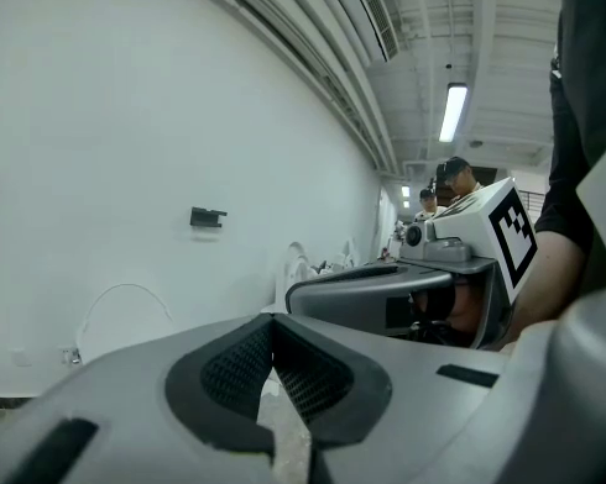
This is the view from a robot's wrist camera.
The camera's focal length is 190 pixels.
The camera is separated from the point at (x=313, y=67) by 1.35 m.
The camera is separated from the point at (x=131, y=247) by 0.62 m.
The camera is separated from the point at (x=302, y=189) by 1.67 m.
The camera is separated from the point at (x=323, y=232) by 2.16 m.
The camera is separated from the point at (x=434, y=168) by 3.38 m.
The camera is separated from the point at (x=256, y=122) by 1.08 m.
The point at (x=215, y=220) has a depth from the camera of 0.97 m.
